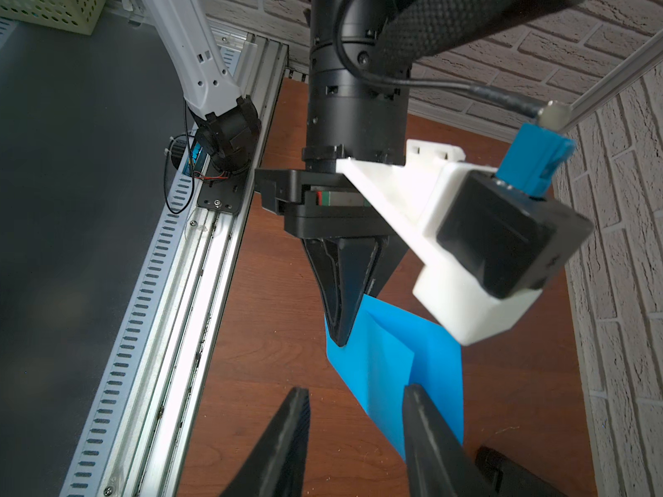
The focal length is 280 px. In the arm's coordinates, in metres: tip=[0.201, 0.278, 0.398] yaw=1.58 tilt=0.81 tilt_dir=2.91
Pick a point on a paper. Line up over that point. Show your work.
Paper: at (376, 370)
Going straight down, the gripper lands at: (300, 354)
Offset right in the picture ~ 0.022 m
Offset up in the picture ~ 0.005 m (measured parallel to the ground, though from here the point appears below the landing spot)
Picture right, in the arm's axes = (cos(yaw), sin(yaw)) = (cos(1.58), sin(1.58)) = (-0.009, 1.000)
Picture up, in the arm's axes = (-sin(yaw), cos(yaw)) = (-1.000, -0.009)
Move = offset right * picture right + offset up * picture up = 0.022 * (-0.009, 1.000) + 0.005 * (-1.000, -0.009) = (-0.005, 0.022) m
Goal = tip + move = (0.201, 0.278) + (-0.005, 0.022) = (0.196, 0.300) m
Distance to move = sqrt((-0.005)**2 + 0.022**2) = 0.023 m
Lined up before the move (within 0.02 m)? 0.023 >= 0.02, so no
